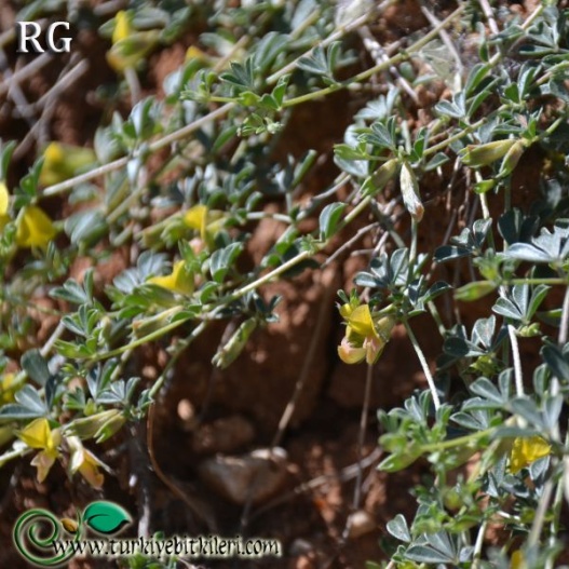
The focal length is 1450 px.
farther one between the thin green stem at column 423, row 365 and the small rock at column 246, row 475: the small rock
